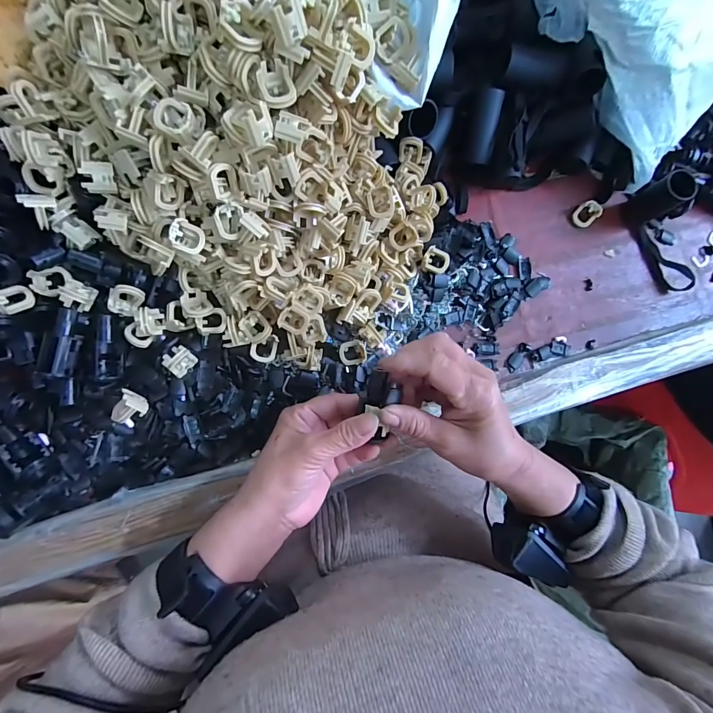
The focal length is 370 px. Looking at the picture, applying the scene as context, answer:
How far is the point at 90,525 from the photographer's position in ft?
0.968

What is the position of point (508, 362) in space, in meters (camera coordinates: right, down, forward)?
(0.156, 0.006, 0.383)

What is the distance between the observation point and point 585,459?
2.551 ft

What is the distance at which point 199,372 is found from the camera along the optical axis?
0.315 meters

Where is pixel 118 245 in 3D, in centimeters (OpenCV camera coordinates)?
(-18.1, -8.4, 28.3)

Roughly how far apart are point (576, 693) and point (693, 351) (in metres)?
0.379

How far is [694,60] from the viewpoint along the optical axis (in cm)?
31.7

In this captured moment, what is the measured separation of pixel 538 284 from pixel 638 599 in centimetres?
28.0

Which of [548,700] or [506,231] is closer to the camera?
[548,700]

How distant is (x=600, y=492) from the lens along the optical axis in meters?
0.280

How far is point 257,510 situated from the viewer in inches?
9.62

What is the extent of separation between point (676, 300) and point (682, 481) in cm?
51.2

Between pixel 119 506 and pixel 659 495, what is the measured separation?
780mm

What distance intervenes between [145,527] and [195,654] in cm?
10.7

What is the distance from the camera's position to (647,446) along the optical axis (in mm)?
650

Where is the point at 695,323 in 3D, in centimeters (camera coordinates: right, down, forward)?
(37.6, -3.6, 41.3)

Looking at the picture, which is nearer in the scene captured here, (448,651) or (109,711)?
(448,651)

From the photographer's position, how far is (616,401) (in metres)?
0.774

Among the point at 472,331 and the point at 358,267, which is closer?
the point at 358,267

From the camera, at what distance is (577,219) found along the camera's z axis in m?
0.405

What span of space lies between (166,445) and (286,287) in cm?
16.6

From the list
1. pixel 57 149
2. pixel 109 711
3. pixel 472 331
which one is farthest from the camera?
pixel 472 331

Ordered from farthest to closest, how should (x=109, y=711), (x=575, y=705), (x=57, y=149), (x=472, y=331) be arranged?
(x=472, y=331) → (x=57, y=149) → (x=109, y=711) → (x=575, y=705)
